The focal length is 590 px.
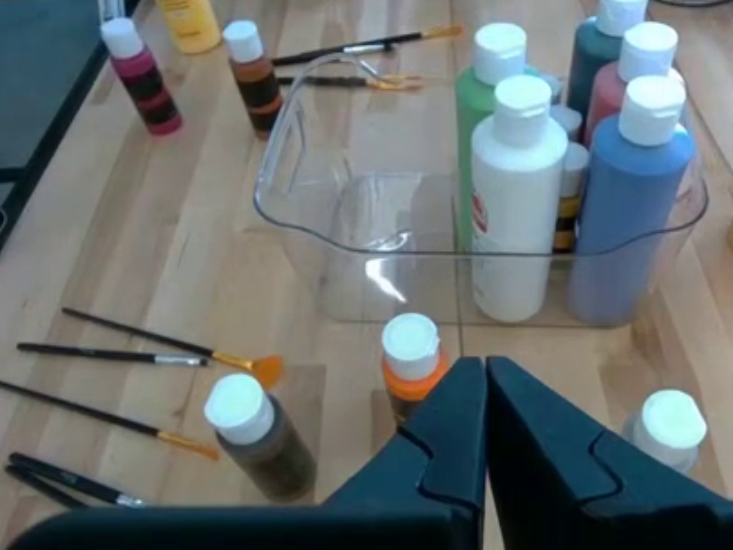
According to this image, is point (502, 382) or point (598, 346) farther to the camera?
point (598, 346)

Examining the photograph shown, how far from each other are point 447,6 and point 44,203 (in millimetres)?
450

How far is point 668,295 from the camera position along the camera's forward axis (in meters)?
0.380

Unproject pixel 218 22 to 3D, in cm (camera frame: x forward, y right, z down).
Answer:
(68.7, -16.4, -28.5)

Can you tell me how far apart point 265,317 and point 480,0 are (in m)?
0.449

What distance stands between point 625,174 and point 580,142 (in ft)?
0.271

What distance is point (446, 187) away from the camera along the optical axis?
476 mm

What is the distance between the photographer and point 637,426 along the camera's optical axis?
0.238m

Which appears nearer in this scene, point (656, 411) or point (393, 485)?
point (393, 485)

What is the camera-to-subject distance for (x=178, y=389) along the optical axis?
0.397m

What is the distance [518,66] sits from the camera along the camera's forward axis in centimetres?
30.0

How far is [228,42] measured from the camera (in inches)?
18.90

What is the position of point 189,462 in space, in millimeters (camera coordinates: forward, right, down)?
(364, -105, 113)

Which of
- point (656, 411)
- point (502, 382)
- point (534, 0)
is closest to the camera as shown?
point (502, 382)

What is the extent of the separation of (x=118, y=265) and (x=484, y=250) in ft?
0.962

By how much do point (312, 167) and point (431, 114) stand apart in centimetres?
12.1

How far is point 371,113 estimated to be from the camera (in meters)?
0.550

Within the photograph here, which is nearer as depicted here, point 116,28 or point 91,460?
point 91,460

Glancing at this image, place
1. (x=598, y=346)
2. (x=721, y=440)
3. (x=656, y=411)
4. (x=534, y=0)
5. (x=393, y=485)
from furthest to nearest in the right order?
(x=534, y=0) → (x=598, y=346) → (x=721, y=440) → (x=656, y=411) → (x=393, y=485)

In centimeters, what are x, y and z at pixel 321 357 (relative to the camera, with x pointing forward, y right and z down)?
(39.6, -2.9, 5.5)

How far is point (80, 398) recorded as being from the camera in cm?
40.5

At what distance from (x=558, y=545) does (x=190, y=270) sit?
0.428 m

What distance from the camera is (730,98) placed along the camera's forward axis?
0.491 meters
